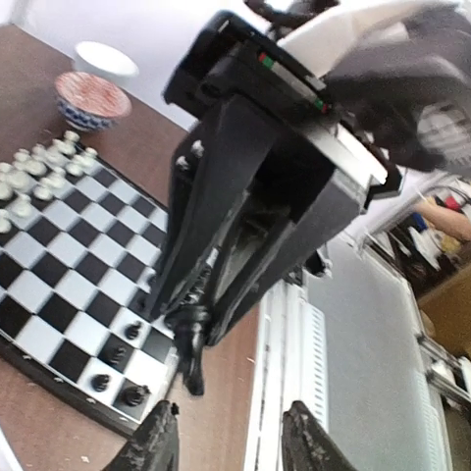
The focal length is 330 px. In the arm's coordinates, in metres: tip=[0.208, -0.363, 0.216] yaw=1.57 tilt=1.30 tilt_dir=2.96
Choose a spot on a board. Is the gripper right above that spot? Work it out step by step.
Board: at (58, 287)
Where the gripper would land: (89, 464)
Error right in the image ≈ -0.070 m
Error up in the image ≈ 0.141 m
Image right, in the arm's axes = (cos(yaw), sin(yaw)) = (cos(1.57), sin(1.57)) = (0.001, 1.000)
Image up, in the arm's axes = (-sin(yaw), cos(yaw)) = (-1.000, 0.001)
Move = error right × image right + error up × image up = -0.070 × (0.001, 1.000) + 0.141 × (-1.000, 0.001) = (-0.141, -0.070) m
New position = tip + move = (0.208, -0.363) + (-0.141, -0.070) = (0.067, -0.433) m
Distance to move = √((-0.141)² + (-0.070)²) = 0.157 m
Lined up (within 0.02 m)? 0.157 ≥ 0.02, so no
